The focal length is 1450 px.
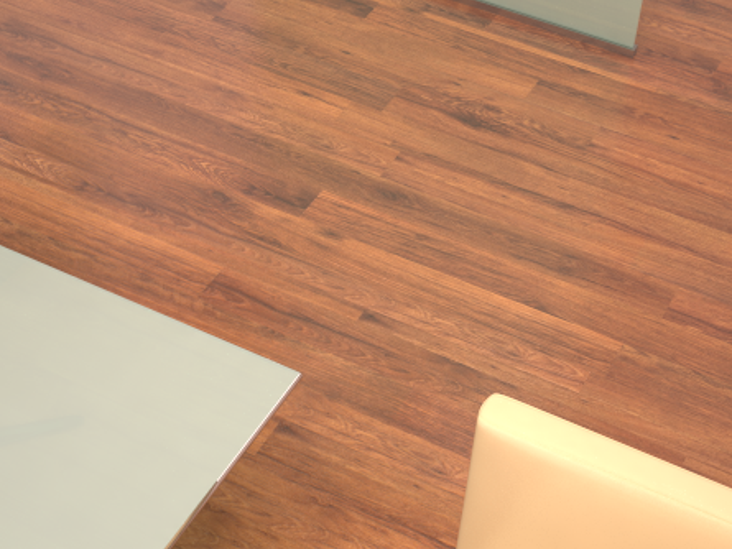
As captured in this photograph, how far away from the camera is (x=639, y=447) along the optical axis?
3.24 m

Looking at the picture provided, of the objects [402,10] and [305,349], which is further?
[402,10]

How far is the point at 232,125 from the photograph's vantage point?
402 cm

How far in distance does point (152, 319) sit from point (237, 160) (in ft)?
4.15

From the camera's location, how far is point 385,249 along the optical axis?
3681 mm

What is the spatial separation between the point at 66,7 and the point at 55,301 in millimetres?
1903

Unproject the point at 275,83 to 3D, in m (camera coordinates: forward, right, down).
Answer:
(4.16, -0.26, -0.55)

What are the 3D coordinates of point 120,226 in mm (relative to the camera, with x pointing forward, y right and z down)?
(3717, -627, -124)

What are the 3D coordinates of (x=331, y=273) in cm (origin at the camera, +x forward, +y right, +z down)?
(361, -9, 0)

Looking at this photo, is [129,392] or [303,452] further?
[303,452]

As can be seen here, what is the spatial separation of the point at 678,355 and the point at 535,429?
1.30 meters

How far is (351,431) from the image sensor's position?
325cm

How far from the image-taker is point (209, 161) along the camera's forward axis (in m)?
3.90

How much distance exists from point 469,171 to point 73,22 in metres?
1.33

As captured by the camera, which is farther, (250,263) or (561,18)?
(561,18)

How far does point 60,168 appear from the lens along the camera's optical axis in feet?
12.7

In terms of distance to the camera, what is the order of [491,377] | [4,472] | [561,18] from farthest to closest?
[561,18] → [491,377] → [4,472]

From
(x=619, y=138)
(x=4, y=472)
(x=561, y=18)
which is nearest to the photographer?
(x=4, y=472)

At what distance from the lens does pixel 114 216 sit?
12.3 feet

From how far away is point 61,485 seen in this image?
2432 mm

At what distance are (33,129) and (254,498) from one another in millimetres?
1409

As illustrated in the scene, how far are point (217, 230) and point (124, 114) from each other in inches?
21.8

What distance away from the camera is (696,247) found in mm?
3715
